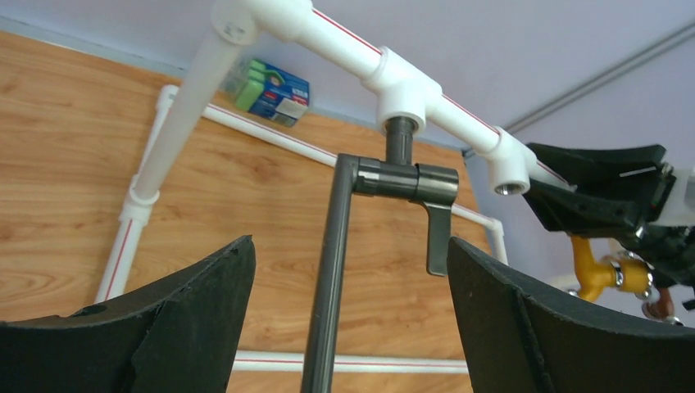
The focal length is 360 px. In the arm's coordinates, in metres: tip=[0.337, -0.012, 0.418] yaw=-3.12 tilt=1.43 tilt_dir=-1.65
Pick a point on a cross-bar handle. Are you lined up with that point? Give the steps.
Cross-bar handle: pixel (439, 233)
Where the gripper would land if lowered vertically: (158, 342)
Gap right in the picture ≈ 0.099 m
Gap up in the picture ≈ 0.041 m
Picture right, in the arm's axes = (cos(yaw), sin(yaw)) = (cos(-3.12), sin(-3.12)) = (-1.000, -0.022)
Picture up, in the arm's axes = (-sin(yaw), cos(yaw)) = (0.022, -1.000)
Move = gap right · picture right + gap up · picture up = 0.099 · (-1.000, -0.022) + 0.041 · (0.022, -1.000) = (-0.098, -0.043) m
Target = tip + move = (0.337, -0.012) + (-0.098, -0.043) = (0.239, -0.055) m
Distance to move = √((-0.098)² + (-0.043)²) = 0.107 m
Lined up (within 0.02 m)? 0.107 ≥ 0.02, so no
